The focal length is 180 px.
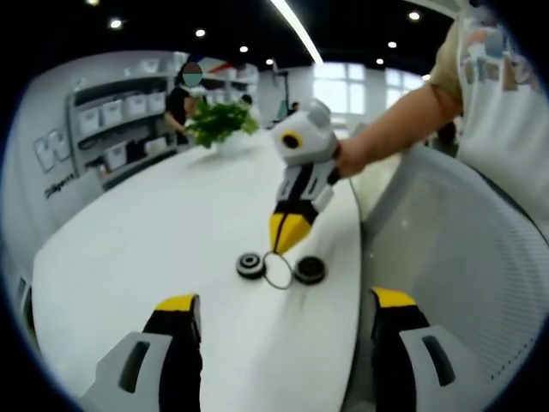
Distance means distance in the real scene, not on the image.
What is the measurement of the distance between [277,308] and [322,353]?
8.0 centimetres

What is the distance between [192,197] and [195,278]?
31.1 centimetres

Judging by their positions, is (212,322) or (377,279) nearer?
(212,322)

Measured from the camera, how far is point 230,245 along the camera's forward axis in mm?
311

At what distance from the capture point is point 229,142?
818 millimetres

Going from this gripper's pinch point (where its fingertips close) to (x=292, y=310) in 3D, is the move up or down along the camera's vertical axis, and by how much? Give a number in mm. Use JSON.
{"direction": "down", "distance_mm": 64}

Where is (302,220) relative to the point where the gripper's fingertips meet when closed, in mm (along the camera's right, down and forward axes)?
(19, -49, 82)

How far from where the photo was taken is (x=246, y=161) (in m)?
0.761

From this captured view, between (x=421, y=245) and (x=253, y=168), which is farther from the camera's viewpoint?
(x=253, y=168)

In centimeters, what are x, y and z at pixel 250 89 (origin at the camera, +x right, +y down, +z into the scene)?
(-73.9, -283.1, 354.7)

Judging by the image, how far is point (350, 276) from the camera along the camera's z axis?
238mm

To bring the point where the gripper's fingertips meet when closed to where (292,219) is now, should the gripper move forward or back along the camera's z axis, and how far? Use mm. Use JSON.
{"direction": "forward", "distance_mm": 88}

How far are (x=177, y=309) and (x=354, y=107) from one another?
16.863ft

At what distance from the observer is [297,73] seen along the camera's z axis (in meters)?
3.959

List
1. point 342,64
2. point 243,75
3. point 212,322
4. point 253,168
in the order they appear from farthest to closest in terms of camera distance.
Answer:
1. point 342,64
2. point 243,75
3. point 253,168
4. point 212,322

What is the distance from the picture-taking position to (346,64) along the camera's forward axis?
346.6 cm

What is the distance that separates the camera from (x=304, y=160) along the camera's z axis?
0.238 meters

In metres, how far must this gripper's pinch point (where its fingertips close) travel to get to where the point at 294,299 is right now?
0.115

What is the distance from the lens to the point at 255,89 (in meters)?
3.716

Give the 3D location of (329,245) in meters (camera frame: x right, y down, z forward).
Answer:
(0.082, 0.058, 0.299)

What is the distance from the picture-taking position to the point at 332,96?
3.997 metres

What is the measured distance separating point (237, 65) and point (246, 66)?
269mm

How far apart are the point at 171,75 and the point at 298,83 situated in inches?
140.94

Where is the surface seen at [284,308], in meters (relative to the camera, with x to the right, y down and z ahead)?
(0.003, 0.122, 0.205)

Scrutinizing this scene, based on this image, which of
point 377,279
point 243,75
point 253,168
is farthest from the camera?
point 243,75

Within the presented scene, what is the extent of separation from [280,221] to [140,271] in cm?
27.8

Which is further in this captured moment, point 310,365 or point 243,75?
point 243,75
